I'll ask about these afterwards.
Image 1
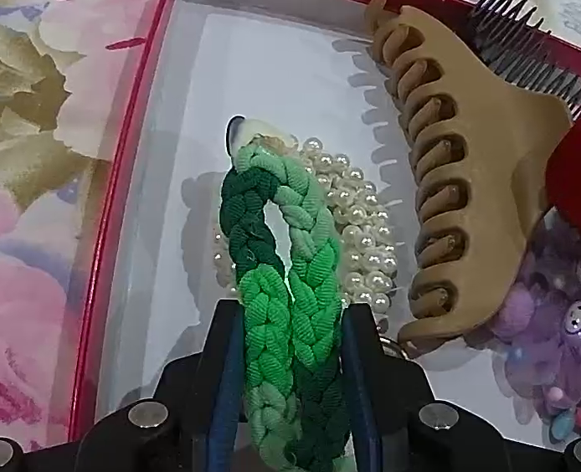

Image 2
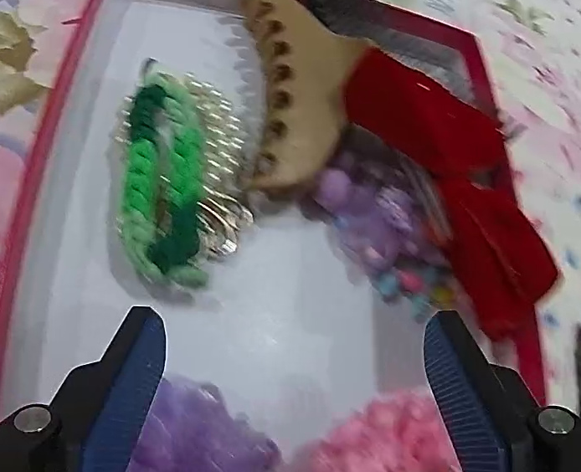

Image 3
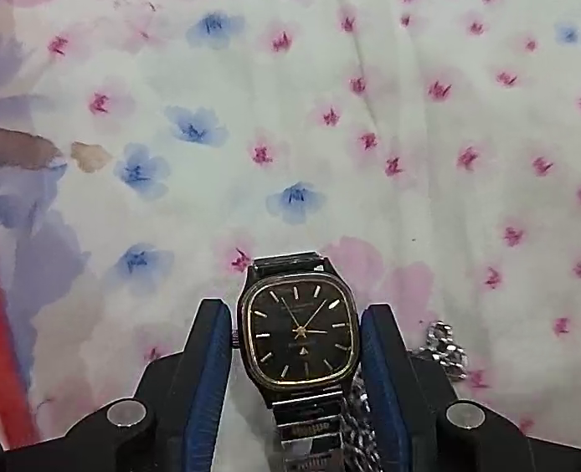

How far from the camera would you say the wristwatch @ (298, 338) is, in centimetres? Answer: ~11.8 cm
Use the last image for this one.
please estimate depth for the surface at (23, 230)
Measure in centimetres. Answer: ~14.4 cm
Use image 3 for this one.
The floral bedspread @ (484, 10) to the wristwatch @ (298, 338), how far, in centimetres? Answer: ~16.2 cm
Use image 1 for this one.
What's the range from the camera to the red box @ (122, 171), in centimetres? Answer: ~12.5 cm
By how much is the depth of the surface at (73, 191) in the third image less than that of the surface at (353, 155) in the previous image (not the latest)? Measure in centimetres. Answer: 7.3 cm
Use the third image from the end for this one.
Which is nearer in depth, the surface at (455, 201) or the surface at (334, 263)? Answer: The surface at (334, 263)
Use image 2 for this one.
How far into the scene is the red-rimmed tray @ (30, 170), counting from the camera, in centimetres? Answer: ~16.8 cm
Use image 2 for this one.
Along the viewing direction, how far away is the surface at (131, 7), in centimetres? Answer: ~23.9 cm
